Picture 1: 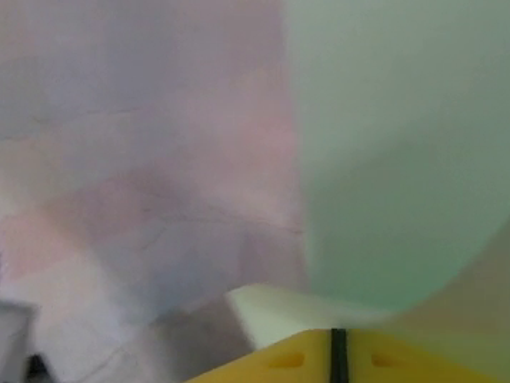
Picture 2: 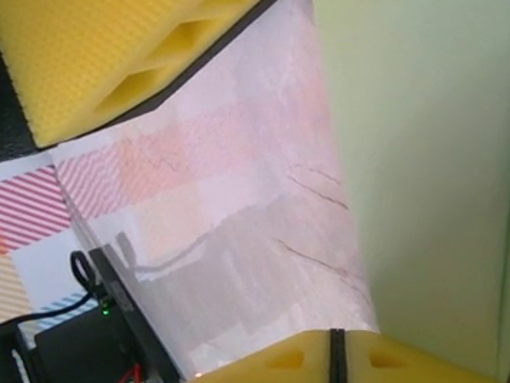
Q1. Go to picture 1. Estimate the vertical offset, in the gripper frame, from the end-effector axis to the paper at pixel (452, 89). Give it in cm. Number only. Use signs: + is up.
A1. 4

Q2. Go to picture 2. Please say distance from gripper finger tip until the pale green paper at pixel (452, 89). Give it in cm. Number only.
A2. 5

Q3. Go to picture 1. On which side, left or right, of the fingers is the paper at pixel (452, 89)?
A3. right

